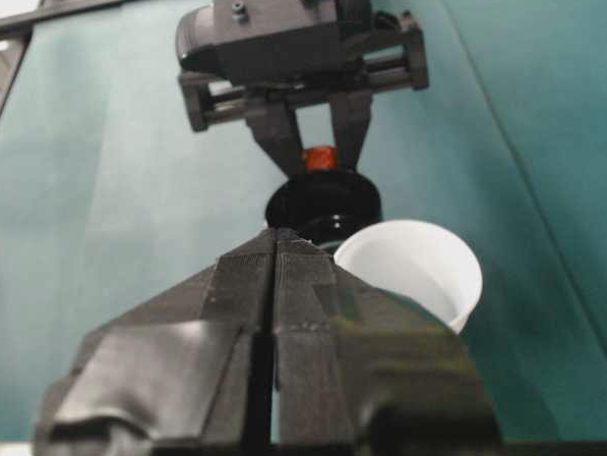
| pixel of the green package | Green package not visible. |
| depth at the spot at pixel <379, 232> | 37.1 cm. |
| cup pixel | <409, 269> |
